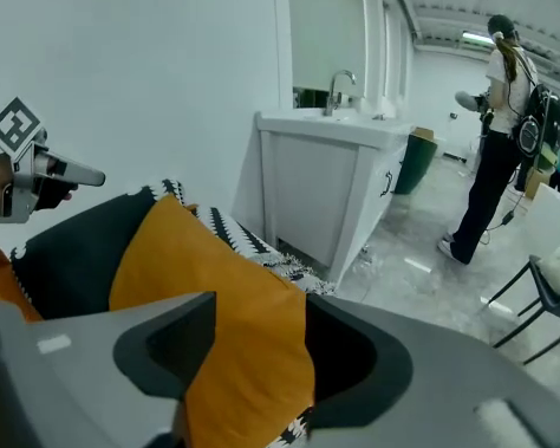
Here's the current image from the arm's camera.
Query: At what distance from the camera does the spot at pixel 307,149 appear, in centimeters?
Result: about 61.5 centimeters
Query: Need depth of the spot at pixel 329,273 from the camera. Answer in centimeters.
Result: about 83.2 centimeters
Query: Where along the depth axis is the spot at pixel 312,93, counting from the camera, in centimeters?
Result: about 116.3 centimeters
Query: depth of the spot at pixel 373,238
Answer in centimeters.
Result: about 126.0 centimeters
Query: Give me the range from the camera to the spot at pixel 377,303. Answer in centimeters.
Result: about 86.8 centimeters
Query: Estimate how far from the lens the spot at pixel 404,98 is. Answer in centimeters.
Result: about 281.0 centimeters
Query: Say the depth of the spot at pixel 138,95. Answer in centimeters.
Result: about 33.7 centimeters
